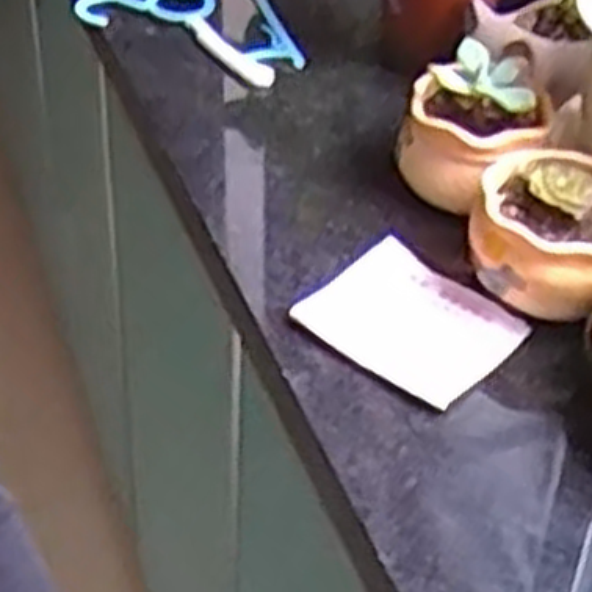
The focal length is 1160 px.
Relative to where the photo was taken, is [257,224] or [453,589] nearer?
[453,589]

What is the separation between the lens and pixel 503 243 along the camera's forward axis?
2.079 ft

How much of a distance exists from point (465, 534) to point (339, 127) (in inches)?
13.64

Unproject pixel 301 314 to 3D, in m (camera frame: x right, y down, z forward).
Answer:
(0.003, 0.010, 0.651)

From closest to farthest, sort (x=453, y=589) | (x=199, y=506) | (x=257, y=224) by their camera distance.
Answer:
(x=453, y=589), (x=257, y=224), (x=199, y=506)

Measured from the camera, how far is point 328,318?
2.131ft

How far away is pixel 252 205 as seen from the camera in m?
0.728

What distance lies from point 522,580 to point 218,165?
1.088 ft

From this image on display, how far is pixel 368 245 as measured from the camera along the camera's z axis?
0.700 metres

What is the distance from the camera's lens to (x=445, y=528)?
0.559 metres

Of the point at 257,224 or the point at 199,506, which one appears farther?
the point at 199,506

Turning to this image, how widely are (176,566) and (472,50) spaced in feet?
2.943

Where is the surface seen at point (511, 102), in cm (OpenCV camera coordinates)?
(13.1, -11.7, 69.9)

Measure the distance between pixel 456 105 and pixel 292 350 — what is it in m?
0.192

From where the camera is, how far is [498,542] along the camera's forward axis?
1.825ft

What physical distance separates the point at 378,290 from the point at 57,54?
809 mm

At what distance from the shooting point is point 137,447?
4.769 ft

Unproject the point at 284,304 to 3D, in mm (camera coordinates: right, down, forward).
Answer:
(-7, 4, 658)

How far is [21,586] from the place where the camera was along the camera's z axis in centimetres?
39.4

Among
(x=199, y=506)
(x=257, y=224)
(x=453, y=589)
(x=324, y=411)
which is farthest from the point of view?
(x=199, y=506)

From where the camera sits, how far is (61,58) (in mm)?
1356

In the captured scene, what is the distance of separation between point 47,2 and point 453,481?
0.931 metres

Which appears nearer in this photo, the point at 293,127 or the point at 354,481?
the point at 354,481
